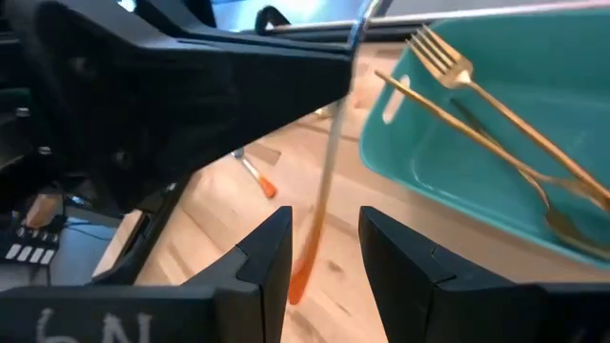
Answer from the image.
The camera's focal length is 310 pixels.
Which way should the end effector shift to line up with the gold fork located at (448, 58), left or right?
Right
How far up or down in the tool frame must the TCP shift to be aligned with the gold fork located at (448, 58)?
Up by 5 centimeters
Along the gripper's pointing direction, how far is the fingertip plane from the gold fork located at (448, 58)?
18 centimeters
